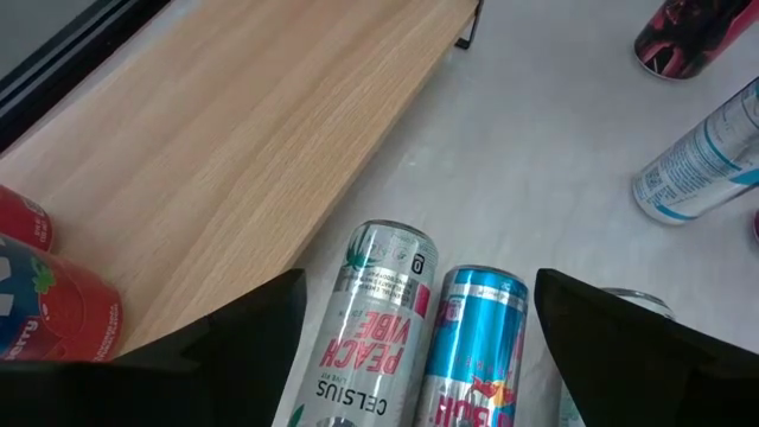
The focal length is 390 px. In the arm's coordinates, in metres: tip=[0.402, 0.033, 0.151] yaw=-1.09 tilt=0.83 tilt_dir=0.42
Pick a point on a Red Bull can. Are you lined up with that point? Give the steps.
Red Bull can: at (467, 344)
Spot straight below the gripper: (392, 342)
Error right in the picture ~ 0.041 m
Error up in the picture ~ 0.000 m
Picture right, in the arm's axes = (cos(yaw), sin(yaw)) = (cos(-1.09), sin(-1.09)) = (0.462, -0.887)
Picture up, in the arm's axes = (-sin(yaw), cos(yaw)) = (0.887, 0.462)
Move = error right * picture right + error up * picture up = 0.041 * (0.462, -0.887) + 0.000 * (0.887, 0.462) = (0.019, -0.036) m
Goal = tip + move = (0.402, 0.033) + (0.019, -0.036) = (0.421, -0.003) m
Distance to move = sqrt(0.019**2 + (-0.036)**2) = 0.041 m
Lined up (within 0.02 m)? 0.041 >= 0.02, so no
